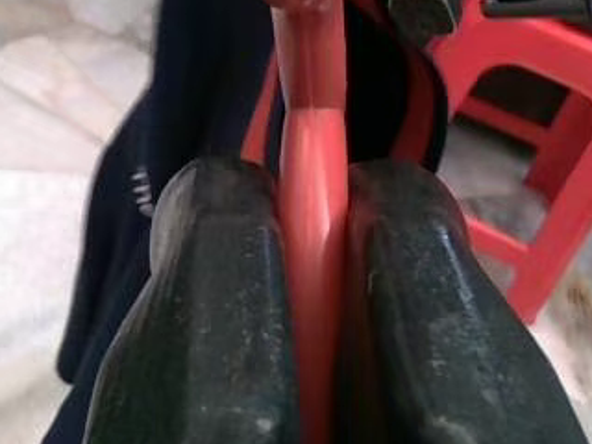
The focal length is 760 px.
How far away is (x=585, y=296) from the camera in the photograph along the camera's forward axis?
48.34 inches

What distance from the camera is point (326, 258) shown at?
0.262 ft

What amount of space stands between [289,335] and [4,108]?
3.634 feet

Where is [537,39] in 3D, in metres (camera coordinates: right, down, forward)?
(0.293, -0.223, 0.910)

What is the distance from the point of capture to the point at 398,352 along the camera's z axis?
0.062 m

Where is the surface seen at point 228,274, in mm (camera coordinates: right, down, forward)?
(-6, 4, 65)

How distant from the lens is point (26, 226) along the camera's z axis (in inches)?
37.50

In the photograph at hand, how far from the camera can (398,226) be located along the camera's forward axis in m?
0.074

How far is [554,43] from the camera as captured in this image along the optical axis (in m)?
0.906

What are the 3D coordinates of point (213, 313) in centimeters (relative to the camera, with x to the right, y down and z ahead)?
(-0.7, 0.7, 6.1)

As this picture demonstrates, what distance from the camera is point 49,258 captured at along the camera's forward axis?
0.934m

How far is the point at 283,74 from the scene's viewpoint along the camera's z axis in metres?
0.090

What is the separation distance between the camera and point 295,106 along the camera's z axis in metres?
0.090
